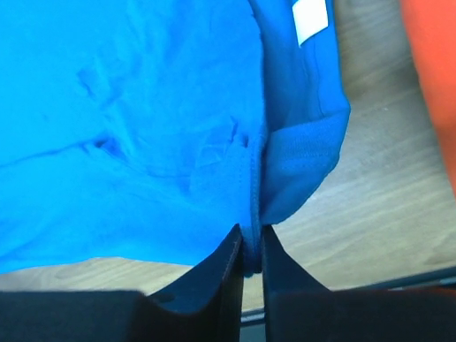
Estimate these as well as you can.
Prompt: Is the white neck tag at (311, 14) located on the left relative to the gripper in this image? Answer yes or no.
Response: No

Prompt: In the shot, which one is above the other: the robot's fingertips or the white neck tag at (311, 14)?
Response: The white neck tag at (311, 14)

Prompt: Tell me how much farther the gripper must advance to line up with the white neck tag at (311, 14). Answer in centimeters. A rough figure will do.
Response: Roughly 12 centimeters

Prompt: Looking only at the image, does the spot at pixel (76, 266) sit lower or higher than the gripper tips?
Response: Lower

